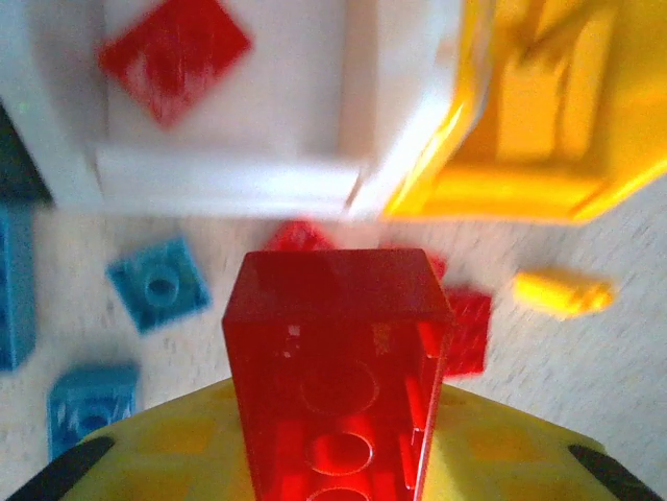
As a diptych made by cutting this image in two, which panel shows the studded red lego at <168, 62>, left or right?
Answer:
Left
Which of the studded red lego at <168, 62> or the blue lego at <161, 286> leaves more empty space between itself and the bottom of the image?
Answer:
The studded red lego
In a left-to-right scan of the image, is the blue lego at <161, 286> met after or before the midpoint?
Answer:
Before
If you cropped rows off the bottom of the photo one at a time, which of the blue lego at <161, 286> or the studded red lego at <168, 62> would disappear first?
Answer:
The blue lego
